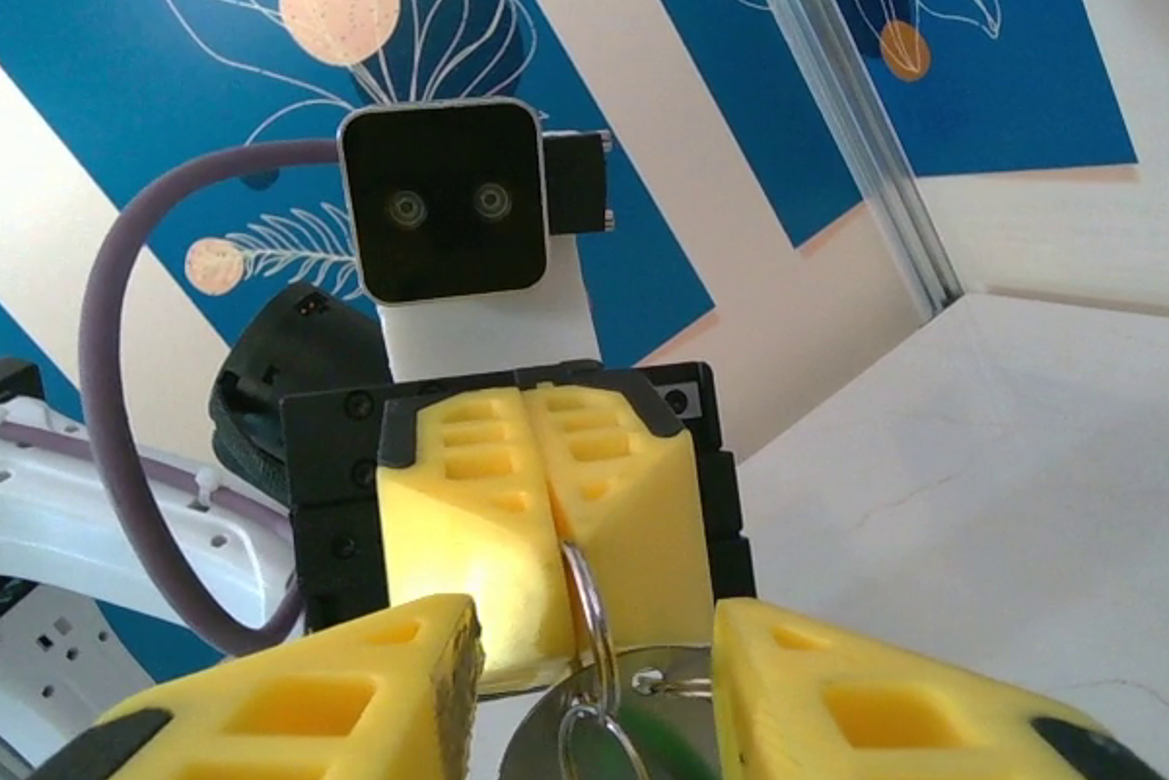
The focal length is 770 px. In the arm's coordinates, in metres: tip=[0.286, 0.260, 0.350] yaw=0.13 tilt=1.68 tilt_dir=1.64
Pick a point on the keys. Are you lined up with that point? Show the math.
Keys: pixel (619, 755)
Spot straight below the gripper: (596, 631)
Error right in the image ~ -0.004 m
Error up in the image ~ -0.007 m
Image right, in the arm's axes = (cos(yaw), sin(yaw)) = (cos(0.13), sin(0.13)) = (0.992, 0.130)
Image up, in the arm's axes = (-sin(yaw), cos(yaw)) = (-0.130, 0.992)
Move = error right * image right + error up * image up = -0.004 * (0.992, 0.130) + (-0.007) * (-0.130, 0.992) = (-0.003, -0.007) m
New position = tip + move = (0.286, 0.260) + (-0.003, -0.007) = (0.283, 0.253) m
Length of the move = sqrt((-0.003)**2 + (-0.007)**2) = 0.008 m
Lined up (within 0.02 m)? 0.008 < 0.02, so yes
